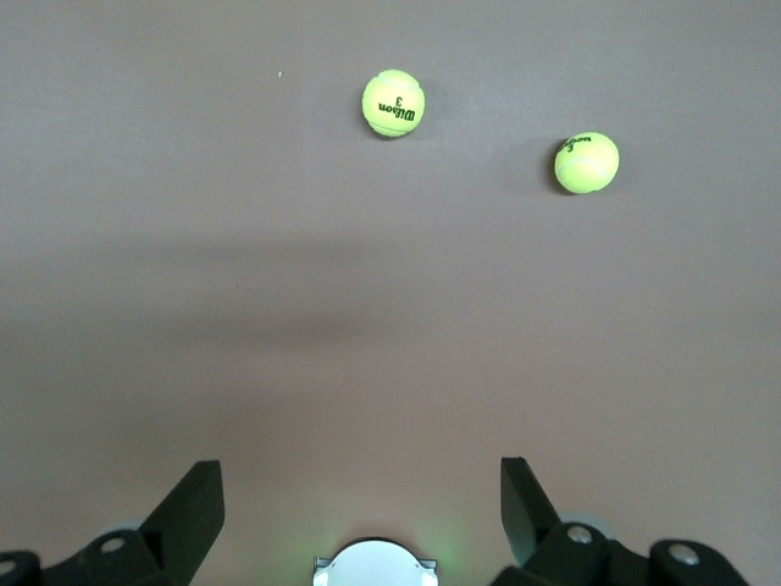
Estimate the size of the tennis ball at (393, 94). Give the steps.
Physical span ≈ 6.7 cm
Edge pixels: (393, 70), (393, 136)
Span in pixels = 136 - 70 = 66 px
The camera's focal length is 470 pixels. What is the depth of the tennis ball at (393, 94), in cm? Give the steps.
Distance = focal length * physical span / span in pixels = 470 * 6.7 / 66 = 47.7 cm
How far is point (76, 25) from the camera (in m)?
0.53
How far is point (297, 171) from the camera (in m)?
0.57
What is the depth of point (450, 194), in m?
0.58
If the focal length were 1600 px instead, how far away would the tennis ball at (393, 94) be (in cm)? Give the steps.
Distance = focal length * physical span / span in pixels = 1600 * 6.7 / 66 = 162.4 cm
